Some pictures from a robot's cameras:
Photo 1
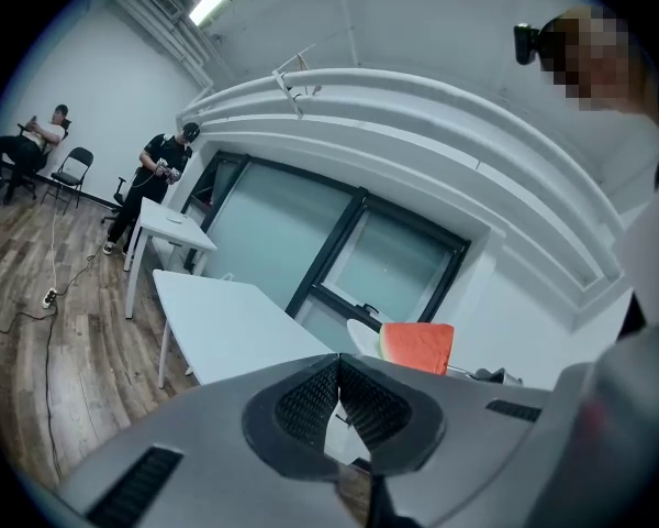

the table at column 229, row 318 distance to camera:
0.56 metres
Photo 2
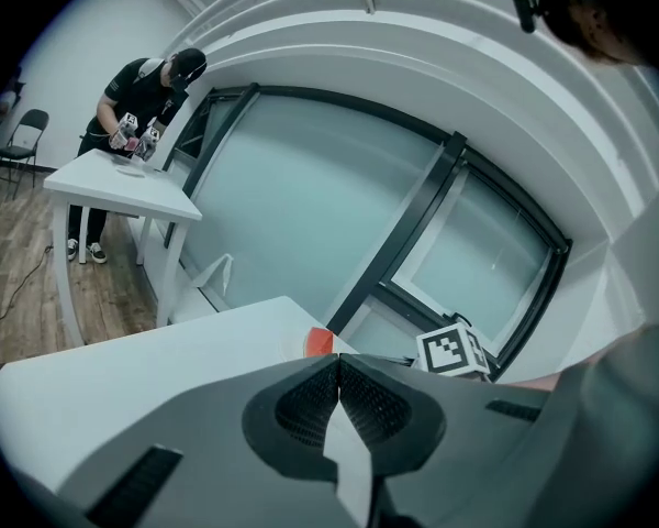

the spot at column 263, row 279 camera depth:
0.98 metres
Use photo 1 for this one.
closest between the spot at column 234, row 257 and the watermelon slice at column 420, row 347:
the watermelon slice at column 420, row 347
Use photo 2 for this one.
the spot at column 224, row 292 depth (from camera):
1.07 metres
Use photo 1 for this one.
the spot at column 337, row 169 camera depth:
1.19 metres
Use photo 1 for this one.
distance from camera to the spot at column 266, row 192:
1.68 metres
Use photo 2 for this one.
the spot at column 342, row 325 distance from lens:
0.75 metres
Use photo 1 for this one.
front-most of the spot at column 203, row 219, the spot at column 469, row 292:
the spot at column 469, row 292
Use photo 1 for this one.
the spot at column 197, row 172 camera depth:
2.03 metres
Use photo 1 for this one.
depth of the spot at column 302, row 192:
1.52 metres
